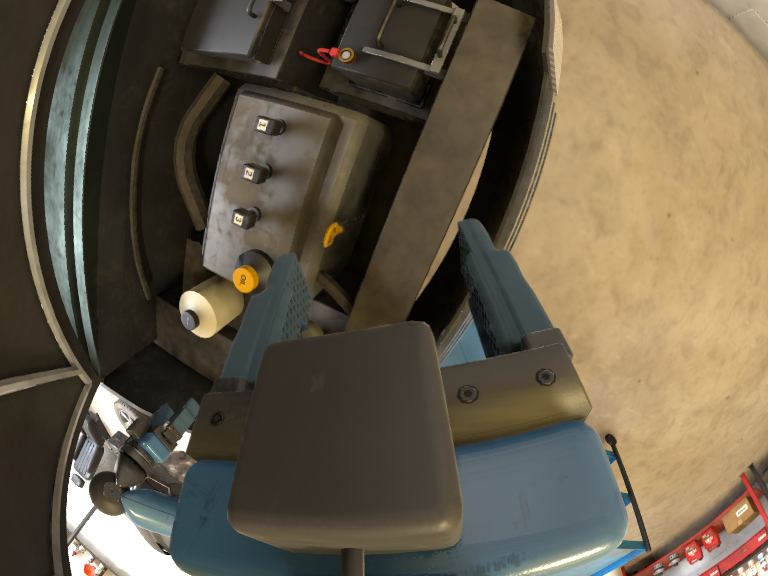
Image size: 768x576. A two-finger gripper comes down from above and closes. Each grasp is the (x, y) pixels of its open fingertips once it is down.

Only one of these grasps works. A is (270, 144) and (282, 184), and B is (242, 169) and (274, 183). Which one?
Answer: B

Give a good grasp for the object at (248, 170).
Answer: [[256, 156], [260, 187]]

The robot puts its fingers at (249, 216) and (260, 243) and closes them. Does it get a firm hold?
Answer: No

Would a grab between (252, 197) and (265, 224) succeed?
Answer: No

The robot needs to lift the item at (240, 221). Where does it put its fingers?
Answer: [[246, 231], [249, 201]]

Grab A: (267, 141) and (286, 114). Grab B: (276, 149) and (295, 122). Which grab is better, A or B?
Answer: A

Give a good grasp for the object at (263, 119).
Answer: [[268, 138], [276, 113]]

